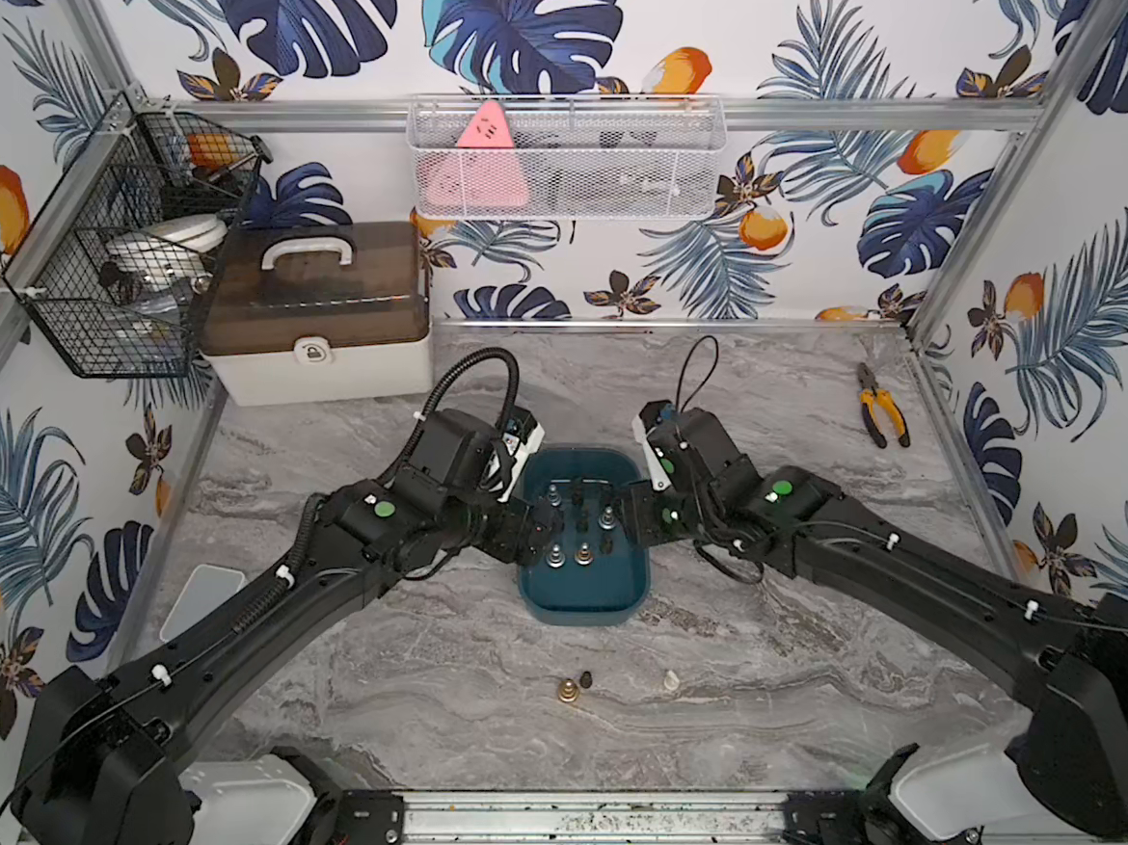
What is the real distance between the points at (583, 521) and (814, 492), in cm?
43.1
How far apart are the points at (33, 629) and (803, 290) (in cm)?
118.2
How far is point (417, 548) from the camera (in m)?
0.56
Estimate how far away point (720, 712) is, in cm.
84.8
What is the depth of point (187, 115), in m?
0.93
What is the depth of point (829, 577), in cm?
55.6
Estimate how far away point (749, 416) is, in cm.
112.4
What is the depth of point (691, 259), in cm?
117.8
